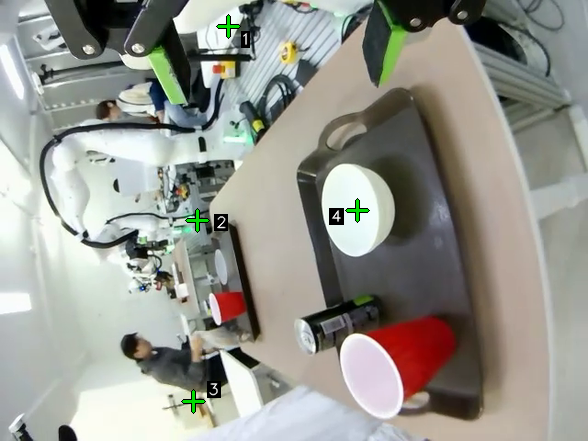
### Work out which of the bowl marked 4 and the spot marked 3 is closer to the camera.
The bowl marked 4 is closer.

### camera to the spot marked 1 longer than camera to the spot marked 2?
Nope.

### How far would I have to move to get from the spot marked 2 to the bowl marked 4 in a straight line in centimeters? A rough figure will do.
About 263 cm, straight-line.

